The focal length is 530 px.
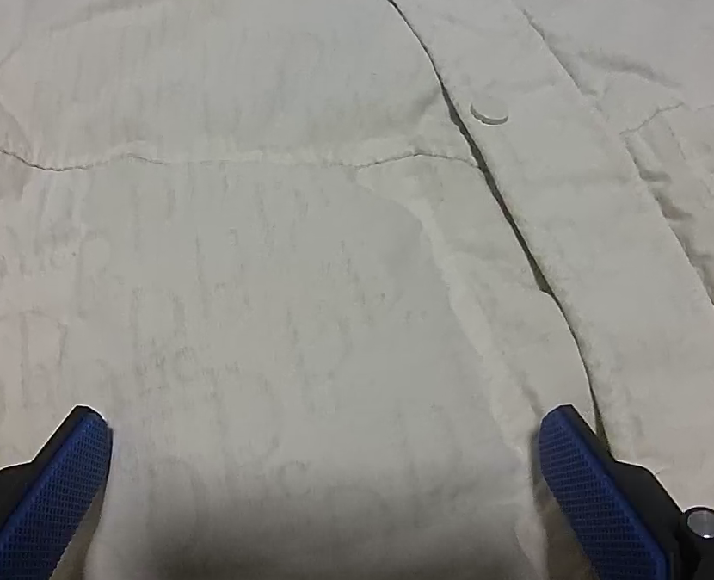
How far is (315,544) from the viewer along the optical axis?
0.308 ft

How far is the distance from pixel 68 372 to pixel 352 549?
0.251 feet

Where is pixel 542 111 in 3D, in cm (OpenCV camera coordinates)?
(6.9, -6.5, 17.8)

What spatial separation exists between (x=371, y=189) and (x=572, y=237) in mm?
63

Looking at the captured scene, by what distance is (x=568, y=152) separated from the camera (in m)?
0.168

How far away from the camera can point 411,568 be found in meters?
0.093

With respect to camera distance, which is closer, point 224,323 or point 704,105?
point 224,323

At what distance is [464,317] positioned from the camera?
13.4 centimetres

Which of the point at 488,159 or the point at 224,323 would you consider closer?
the point at 224,323

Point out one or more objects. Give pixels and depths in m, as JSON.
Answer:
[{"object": "large cream hooded jacket", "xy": [291, 151], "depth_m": 0.164}]

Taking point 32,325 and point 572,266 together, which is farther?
point 572,266

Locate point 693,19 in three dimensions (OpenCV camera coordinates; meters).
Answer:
(0.182, -0.139, 0.210)

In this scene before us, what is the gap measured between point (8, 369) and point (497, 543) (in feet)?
0.396

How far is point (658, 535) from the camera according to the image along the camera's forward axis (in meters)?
0.065

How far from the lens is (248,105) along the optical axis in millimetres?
174

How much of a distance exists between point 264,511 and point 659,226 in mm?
142

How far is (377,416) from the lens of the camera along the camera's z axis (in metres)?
0.112

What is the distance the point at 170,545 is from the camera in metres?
0.091
